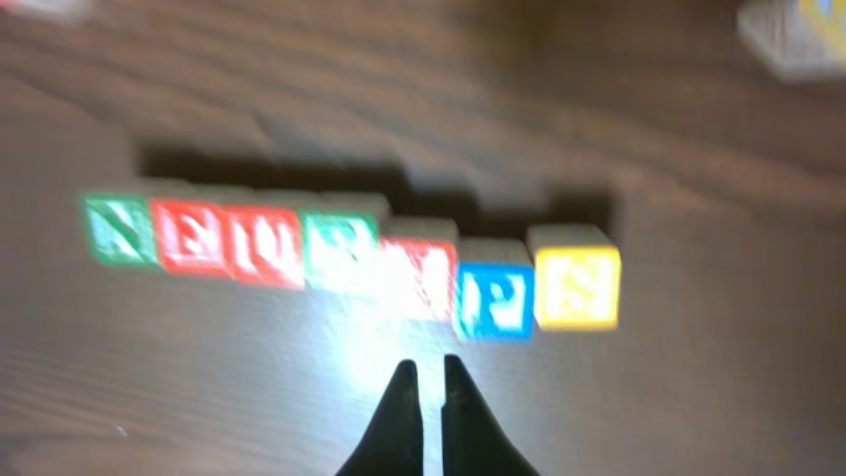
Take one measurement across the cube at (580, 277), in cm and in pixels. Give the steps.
Physical size ~ 3.0 cm
Endpoints: (537, 277), (619, 277)
Size in pixels = 619 - 537 = 82 px
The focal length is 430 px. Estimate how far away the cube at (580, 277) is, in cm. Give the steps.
Depth = focal length * physical size / size in pixels = 430 * 3.0 / 82 = 15.7 cm
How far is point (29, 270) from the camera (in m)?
0.22
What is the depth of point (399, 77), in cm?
17.3
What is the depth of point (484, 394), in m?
0.21
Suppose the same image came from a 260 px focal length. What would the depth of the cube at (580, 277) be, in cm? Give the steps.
Depth = focal length * physical size / size in pixels = 260 * 3.0 / 82 = 9.5 cm
